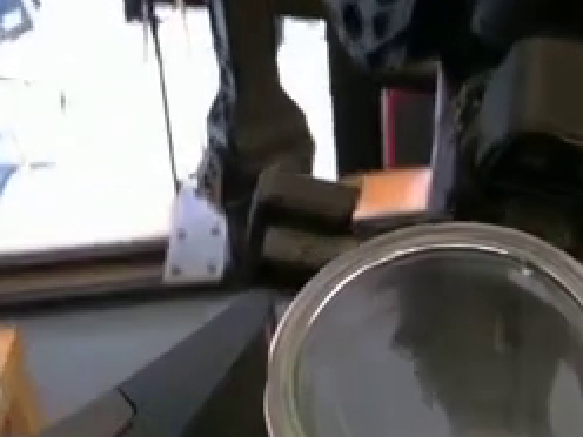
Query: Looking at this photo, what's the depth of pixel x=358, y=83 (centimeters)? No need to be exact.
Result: 98 cm
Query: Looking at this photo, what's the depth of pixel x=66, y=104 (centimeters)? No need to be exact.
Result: 305 cm
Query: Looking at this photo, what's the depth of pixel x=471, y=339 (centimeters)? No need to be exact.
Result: 11 cm
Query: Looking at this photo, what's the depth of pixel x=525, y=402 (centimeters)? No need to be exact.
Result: 10 cm
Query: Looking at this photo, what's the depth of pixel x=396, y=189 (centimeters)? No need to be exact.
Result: 77 cm
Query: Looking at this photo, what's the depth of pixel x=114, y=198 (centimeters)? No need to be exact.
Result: 79 cm
